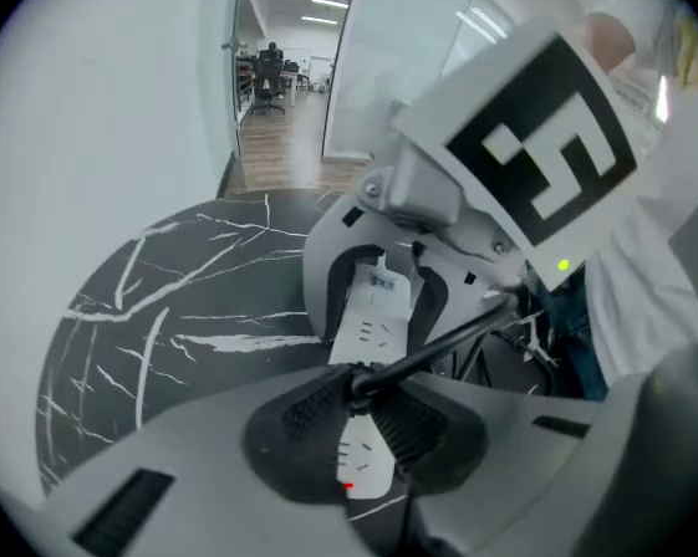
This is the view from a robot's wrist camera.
What distance is there between point 452,281 and point 351,143 (inches)?
86.9 in.
What is the direct line distance between point 346,333 and point 458,287 (inches)?
3.6 in.
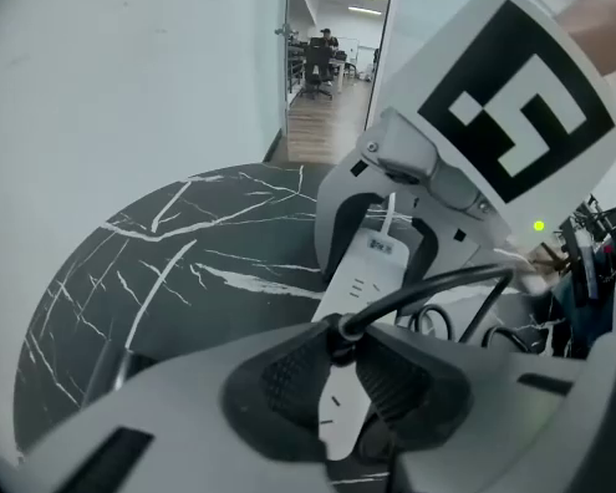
What distance is there between point 240,306 and point 345,74 (inches)?
205.0 in.
What is the direct line distance between point 270,97 and point 259,84 (inches)?
11.9 in.
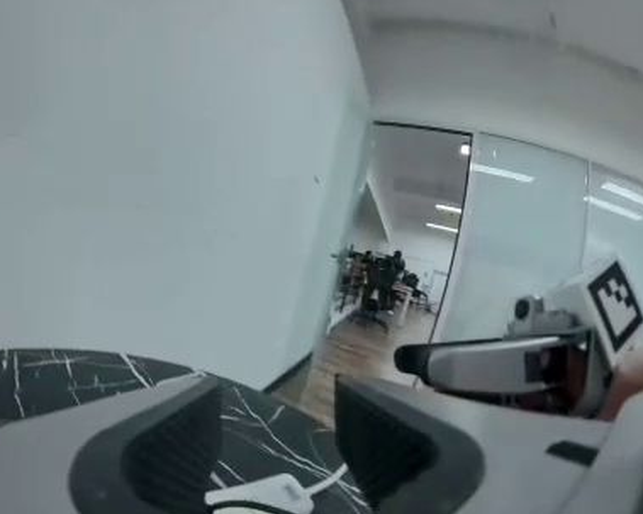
What distance is there between point 326,251 and point 480,111 (inches)?
69.5 in.
What is the direct line distance between point 87,107 and point 219,312 (inches)?
29.1 in.
